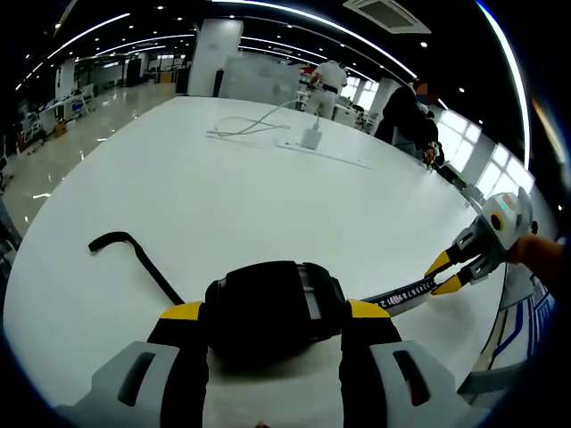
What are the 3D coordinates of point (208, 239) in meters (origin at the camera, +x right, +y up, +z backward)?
(-0.078, -0.025, -0.192)

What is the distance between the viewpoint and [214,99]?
0.751 metres

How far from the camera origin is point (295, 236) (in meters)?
0.230

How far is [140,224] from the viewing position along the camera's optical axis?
0.577ft

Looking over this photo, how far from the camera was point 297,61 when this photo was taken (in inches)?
184.83

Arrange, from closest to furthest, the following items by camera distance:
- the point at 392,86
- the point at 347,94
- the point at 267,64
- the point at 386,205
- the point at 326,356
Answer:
the point at 326,356 < the point at 386,205 < the point at 267,64 < the point at 392,86 < the point at 347,94

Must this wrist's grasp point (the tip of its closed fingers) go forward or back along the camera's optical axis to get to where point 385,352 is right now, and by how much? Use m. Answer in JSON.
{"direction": "back", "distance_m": 0.064}

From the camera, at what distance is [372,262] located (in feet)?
0.754

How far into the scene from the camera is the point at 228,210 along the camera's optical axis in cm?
23.2

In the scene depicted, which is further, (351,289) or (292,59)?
(292,59)

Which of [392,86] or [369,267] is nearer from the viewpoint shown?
[369,267]

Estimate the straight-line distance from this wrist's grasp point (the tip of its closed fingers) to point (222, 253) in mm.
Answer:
96

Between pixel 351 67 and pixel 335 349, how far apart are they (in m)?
7.118

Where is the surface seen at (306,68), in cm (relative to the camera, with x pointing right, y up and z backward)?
(83.7, 481.1, -469.7)

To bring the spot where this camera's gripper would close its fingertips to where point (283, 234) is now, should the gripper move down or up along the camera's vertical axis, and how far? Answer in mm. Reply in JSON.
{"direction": "up", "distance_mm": 37}

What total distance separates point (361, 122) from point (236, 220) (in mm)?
5170

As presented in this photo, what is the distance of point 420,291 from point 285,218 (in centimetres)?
21.5

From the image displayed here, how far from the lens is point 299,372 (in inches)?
4.53

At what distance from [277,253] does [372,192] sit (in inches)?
11.91

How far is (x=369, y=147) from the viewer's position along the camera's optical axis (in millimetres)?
752

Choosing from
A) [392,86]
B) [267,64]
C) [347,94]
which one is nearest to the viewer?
[267,64]

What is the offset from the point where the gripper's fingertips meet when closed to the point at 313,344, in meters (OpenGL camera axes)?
(0.025, -0.054, -0.021)

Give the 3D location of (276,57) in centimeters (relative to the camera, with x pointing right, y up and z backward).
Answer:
(-15.2, 531.7, -465.3)

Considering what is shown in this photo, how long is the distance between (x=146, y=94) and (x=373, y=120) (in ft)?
19.585

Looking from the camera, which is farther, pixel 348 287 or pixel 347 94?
pixel 347 94

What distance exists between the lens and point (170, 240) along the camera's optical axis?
0.176 m

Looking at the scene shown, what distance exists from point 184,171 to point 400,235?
0.390 m
